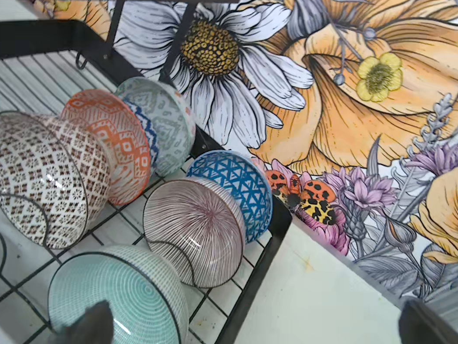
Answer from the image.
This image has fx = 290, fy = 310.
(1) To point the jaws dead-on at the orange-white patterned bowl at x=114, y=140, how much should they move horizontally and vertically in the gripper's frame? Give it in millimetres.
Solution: left 168, down 61
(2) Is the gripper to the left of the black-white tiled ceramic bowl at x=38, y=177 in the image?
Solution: No.
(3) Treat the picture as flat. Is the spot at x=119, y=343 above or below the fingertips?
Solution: Below.
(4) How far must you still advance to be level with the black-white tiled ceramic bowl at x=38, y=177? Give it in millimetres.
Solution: 188
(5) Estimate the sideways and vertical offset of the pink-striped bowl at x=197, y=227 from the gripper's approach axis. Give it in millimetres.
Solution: left 68, down 144
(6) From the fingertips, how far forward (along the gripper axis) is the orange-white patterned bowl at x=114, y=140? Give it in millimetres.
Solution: 261
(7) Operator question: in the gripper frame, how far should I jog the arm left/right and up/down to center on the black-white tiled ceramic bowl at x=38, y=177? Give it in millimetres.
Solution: left 214, down 64
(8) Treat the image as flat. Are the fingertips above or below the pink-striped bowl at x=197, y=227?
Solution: Below.
